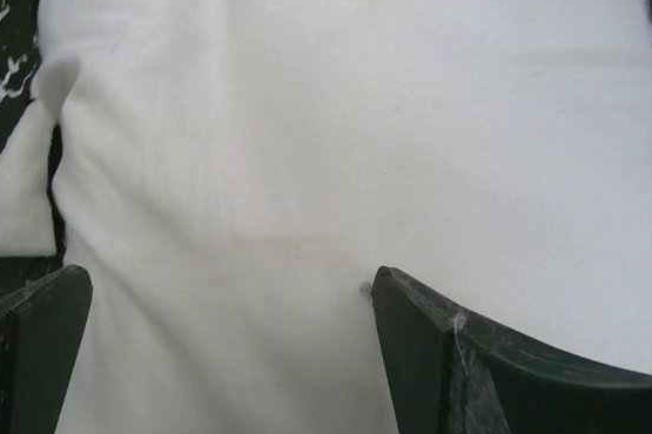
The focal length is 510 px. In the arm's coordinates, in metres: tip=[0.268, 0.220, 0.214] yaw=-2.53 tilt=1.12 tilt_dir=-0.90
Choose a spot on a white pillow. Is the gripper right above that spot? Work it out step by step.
White pillow: pixel (349, 101)
Where the gripper would land: (238, 285)
Offset right in the picture ≈ 0.040 m
Offset up in the picture ≈ 0.060 m
Picture right, in the arm's axes = (cos(yaw), sin(yaw)) = (cos(-2.53), sin(-2.53)) = (-0.819, -0.574)
Picture up, in the arm's axes = (-sin(yaw), cos(yaw)) = (0.574, -0.819)
Move = offset right × picture right + offset up × picture up = 0.040 × (-0.819, -0.574) + 0.060 × (0.574, -0.819) = (0.002, -0.072) m
Goal = tip + move = (0.268, 0.220) + (0.002, -0.072) = (0.270, 0.148) m
Length of the move = √(0.002² + (-0.072)²) = 0.072 m
Lined up (within 0.02 m)? 0.072 ≥ 0.02, so no
